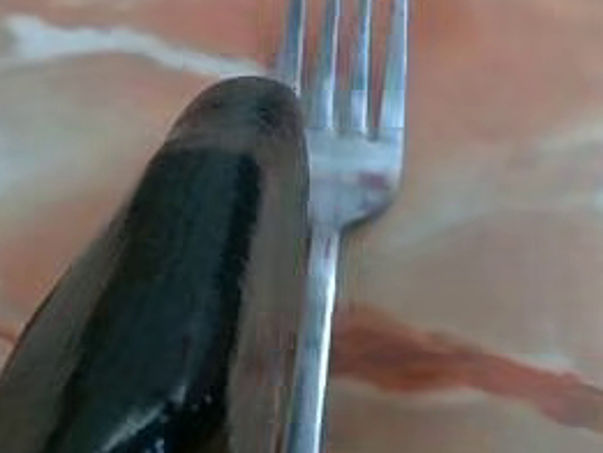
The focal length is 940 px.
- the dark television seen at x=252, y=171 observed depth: not in the image
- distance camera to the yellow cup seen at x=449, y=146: not in this picture
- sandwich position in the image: not found
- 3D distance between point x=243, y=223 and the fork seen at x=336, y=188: 84 millimeters
